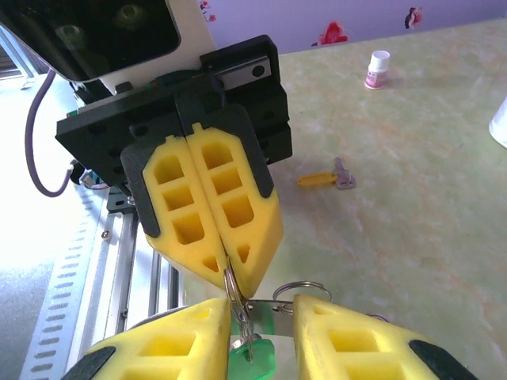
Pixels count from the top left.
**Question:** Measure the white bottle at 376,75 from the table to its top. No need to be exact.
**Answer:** 0.05 m

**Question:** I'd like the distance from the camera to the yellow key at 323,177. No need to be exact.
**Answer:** 0.37 m

